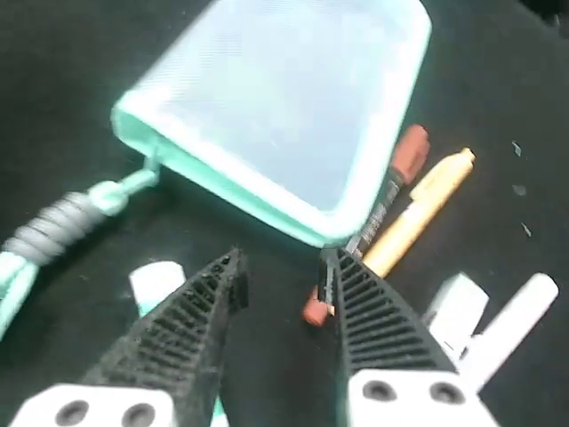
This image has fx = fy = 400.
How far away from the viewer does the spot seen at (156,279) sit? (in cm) 16.3 centimetres
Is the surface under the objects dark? Yes, it's dark.
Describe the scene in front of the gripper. A translucent case with a teal edge and a cord lies on a dark surface. Several markers or pen-like items in brown, orange, white and teal are scattered around it, and the gripper's two ridged black fingers reach in from the bottom.
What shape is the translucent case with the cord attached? It is roughly rectangular with rounded corners.
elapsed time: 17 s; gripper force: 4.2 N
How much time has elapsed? 17 s
